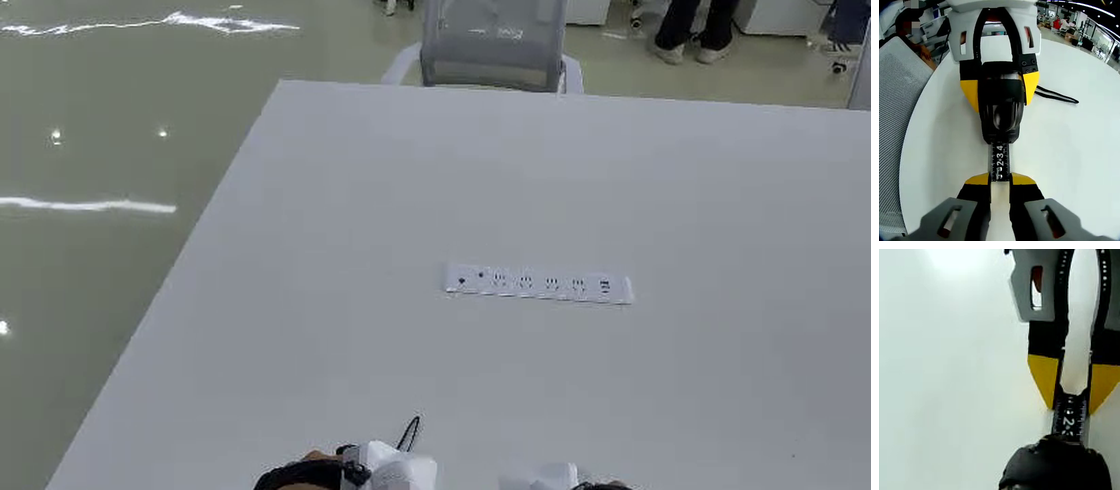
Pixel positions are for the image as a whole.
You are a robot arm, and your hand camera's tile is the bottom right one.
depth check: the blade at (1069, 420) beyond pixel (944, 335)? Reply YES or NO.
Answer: NO
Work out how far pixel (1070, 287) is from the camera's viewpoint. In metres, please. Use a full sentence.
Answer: In this image, the depth of pixel (1070, 287) is roughly 0.278 metres.
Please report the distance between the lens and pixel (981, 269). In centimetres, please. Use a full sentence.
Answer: Pixel (981, 269) sits 34.5 centimetres from the camera.
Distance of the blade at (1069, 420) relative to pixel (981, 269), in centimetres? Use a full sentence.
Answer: The direct distance between pixel (981, 269) and the blade at (1069, 420) works out to 28.0 centimetres.
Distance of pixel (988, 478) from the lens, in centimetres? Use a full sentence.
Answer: The depth of pixel (988, 478) is 15.1 centimetres.
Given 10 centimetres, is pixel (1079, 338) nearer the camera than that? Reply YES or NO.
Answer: NO
